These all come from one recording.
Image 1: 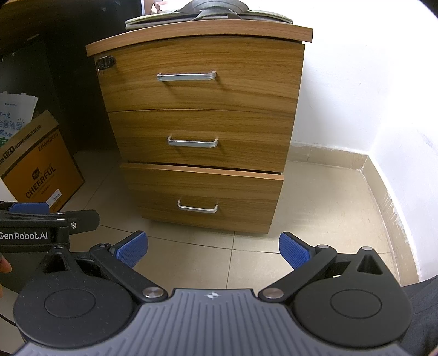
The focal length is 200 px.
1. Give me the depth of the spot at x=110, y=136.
It's 36.3 inches away.
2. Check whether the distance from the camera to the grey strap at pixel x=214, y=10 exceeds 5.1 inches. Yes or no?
Yes.
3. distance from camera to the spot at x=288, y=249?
Maybe 4.5 inches.
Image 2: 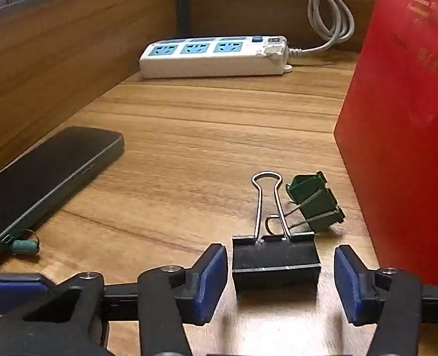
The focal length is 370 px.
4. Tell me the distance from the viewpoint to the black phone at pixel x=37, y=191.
10.4 inches or so.
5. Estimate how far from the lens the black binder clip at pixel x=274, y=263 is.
About 7.1 inches.
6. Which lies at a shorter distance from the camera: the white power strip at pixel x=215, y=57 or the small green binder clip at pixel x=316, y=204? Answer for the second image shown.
The small green binder clip is closer to the camera.
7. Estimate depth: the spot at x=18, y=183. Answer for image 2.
I'd say 11.0 inches.
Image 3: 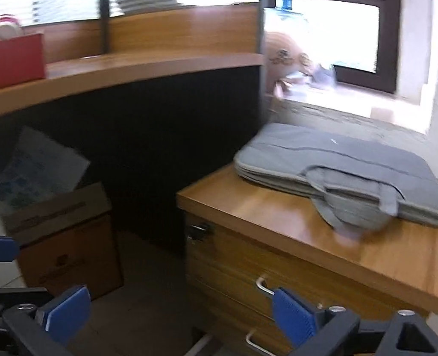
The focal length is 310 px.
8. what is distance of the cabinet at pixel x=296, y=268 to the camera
15.5 inches.
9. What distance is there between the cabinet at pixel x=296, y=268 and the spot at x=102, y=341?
The distance is about 27.7 inches.
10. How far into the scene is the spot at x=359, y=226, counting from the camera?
Roughly 14.8 inches from the viewpoint.
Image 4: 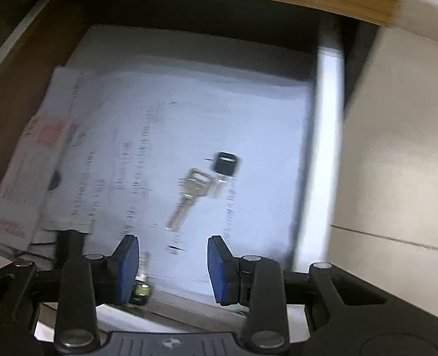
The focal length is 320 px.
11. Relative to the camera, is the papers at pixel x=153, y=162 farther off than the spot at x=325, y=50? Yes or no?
Yes.
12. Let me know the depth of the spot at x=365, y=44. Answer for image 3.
Approximately 51.4 inches.
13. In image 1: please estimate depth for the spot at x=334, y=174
31.3 inches, roughly.
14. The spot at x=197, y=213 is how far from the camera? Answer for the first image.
21.0 inches.
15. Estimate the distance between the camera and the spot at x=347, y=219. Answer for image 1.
Around 24.5 inches.
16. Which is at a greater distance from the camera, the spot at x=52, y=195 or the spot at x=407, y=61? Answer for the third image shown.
It would be the spot at x=407, y=61.
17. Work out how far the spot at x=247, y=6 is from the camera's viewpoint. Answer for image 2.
Its depth is about 21.6 inches.
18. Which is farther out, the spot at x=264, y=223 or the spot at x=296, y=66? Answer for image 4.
the spot at x=296, y=66
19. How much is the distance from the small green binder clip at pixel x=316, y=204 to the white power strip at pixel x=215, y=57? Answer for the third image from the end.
My estimate is 11.7 inches.
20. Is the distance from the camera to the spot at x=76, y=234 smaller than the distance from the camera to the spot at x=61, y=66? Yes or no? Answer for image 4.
Yes.
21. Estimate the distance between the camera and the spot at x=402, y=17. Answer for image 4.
About 21.4 inches.
